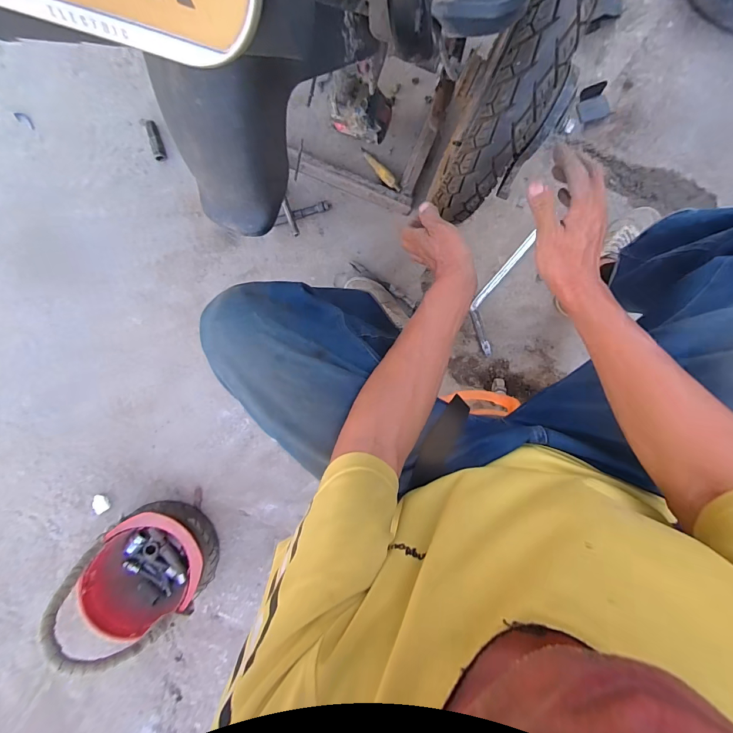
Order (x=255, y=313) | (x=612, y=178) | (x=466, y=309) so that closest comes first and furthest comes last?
(x=255, y=313) < (x=466, y=309) < (x=612, y=178)

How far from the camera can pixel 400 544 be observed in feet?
0.984

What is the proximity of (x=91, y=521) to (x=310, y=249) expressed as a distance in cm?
84.5

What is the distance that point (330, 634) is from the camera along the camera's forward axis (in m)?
0.231

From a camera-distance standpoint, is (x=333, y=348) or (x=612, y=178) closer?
(x=333, y=348)

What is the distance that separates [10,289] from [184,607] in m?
0.805

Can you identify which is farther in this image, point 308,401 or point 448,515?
point 308,401

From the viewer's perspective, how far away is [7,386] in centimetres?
83.4

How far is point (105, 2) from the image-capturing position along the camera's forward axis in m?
0.171

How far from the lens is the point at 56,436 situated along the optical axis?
2.788 ft

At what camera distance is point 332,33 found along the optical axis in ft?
1.025

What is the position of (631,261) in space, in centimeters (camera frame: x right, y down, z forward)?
(45.4, -17.9, 63.0)

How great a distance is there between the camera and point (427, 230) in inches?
19.19

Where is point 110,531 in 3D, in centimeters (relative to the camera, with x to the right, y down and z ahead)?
(-53.1, 34.3, 76.4)

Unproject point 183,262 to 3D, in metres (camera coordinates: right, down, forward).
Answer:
(-0.410, -0.232, 0.825)

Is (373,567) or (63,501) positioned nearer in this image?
(373,567)

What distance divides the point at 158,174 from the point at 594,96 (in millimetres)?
959

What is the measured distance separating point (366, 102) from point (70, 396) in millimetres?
897

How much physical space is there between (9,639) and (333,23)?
1.500 m

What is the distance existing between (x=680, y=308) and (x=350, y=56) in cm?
45.0

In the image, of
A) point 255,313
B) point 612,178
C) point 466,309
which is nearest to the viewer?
point 255,313

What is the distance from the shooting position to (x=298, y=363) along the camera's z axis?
16.14 inches

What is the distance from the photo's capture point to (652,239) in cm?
60.7
